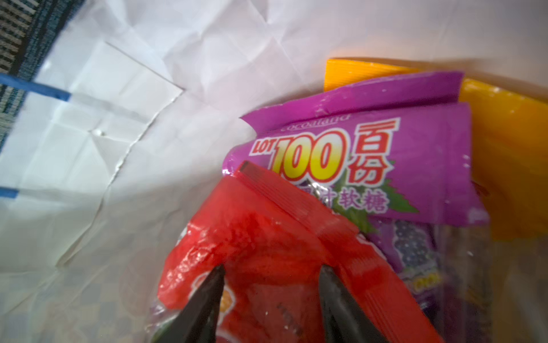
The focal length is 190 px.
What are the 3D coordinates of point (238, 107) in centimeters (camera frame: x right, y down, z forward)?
(-2.3, -4.1, 13.7)

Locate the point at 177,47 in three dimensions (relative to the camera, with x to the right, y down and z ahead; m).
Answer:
(-0.043, -0.053, 0.089)

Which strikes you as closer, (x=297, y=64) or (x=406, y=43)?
(x=406, y=43)

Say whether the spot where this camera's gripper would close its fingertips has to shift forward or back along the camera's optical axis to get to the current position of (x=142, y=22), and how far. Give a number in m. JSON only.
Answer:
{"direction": "back", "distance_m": 0.018}

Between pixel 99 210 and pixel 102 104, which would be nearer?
pixel 102 104

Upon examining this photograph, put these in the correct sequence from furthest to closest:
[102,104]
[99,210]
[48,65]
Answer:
[99,210] → [102,104] → [48,65]

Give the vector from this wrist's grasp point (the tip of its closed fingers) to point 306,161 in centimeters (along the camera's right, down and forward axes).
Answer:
(2.0, -5.4, 0.9)

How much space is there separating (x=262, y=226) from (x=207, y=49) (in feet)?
0.272

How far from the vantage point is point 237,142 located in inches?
6.44

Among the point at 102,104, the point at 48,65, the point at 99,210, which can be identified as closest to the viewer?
the point at 48,65

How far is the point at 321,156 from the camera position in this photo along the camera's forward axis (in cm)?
10.0

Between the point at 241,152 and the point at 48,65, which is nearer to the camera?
the point at 48,65

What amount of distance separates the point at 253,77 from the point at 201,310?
0.361 ft

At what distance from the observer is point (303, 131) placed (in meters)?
0.109

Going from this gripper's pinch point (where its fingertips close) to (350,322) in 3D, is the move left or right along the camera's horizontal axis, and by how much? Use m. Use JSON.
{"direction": "right", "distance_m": 0.027}

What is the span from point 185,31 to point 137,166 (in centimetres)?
9.7

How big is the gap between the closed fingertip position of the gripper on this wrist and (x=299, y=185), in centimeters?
4.6

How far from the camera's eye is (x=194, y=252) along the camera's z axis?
0.089m

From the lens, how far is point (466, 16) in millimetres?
75

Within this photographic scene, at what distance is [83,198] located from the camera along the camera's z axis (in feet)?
0.421

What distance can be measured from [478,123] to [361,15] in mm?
67

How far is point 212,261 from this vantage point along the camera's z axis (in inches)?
3.52

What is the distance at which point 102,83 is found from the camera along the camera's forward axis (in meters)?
0.091

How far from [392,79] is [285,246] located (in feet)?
0.280

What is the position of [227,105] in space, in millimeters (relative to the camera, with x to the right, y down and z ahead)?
(-30, -41, 132)

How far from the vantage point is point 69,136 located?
0.102 m

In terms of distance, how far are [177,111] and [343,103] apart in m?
0.099
